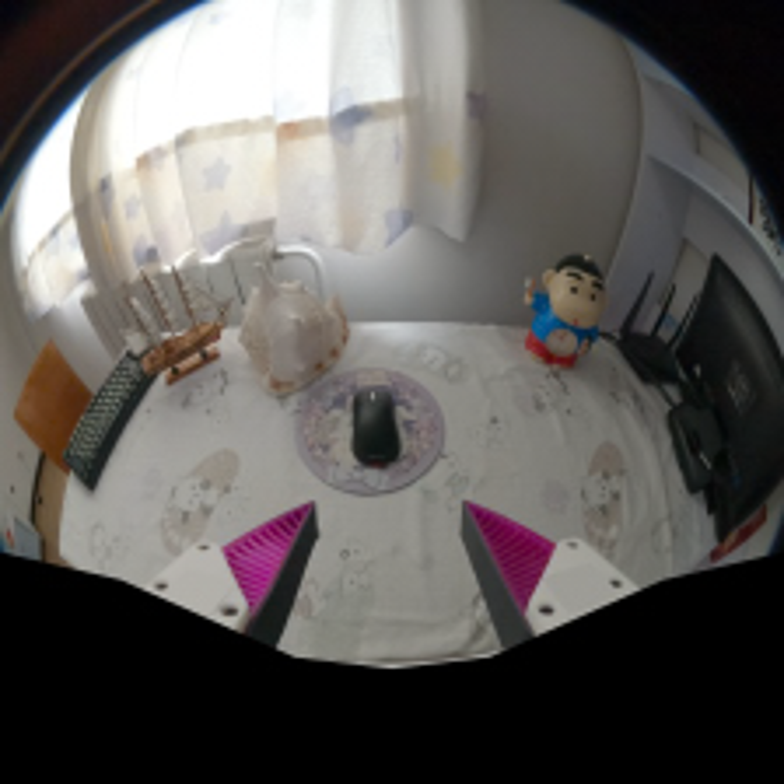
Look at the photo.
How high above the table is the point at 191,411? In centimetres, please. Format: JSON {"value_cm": 0.0}
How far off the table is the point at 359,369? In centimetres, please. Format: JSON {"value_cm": 0.0}
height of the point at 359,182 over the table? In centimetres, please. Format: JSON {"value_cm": 26.3}
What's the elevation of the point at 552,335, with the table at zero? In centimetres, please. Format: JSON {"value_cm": 7.3}
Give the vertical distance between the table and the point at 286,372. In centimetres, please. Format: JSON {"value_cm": 3.7}
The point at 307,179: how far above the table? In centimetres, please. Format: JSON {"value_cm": 26.8}
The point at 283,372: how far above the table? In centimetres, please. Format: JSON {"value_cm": 3.7}
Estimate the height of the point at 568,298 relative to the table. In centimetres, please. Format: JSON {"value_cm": 16.4}
